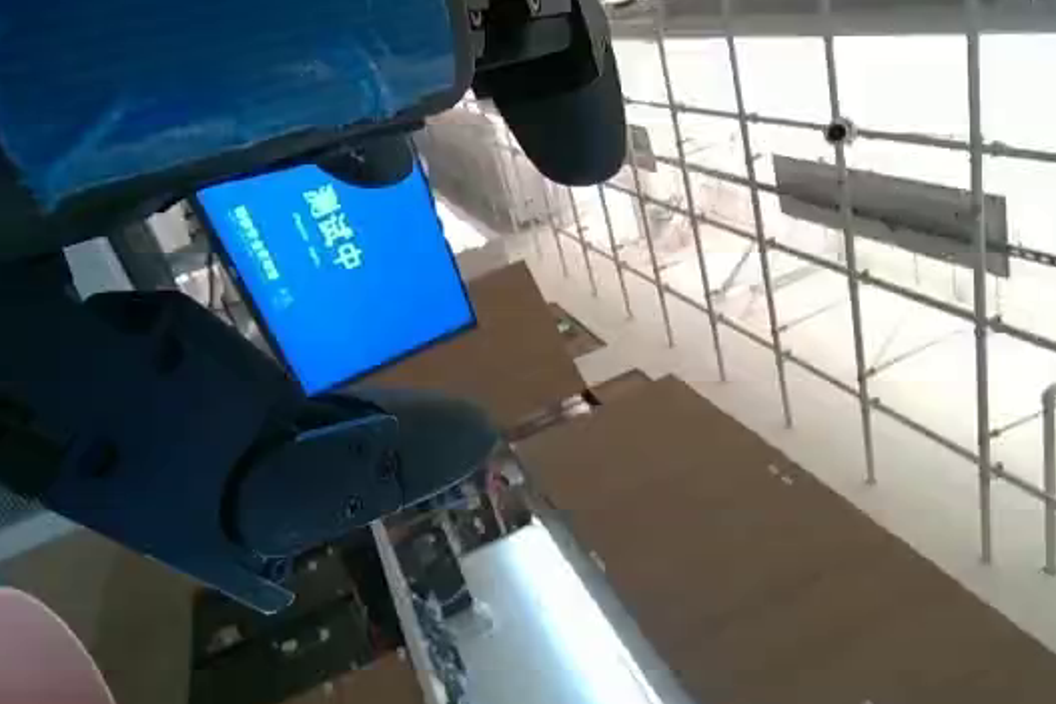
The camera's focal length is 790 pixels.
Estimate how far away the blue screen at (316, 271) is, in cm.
134.2
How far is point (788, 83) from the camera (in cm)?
335.7
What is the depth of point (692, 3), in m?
3.72
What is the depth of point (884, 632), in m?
2.31
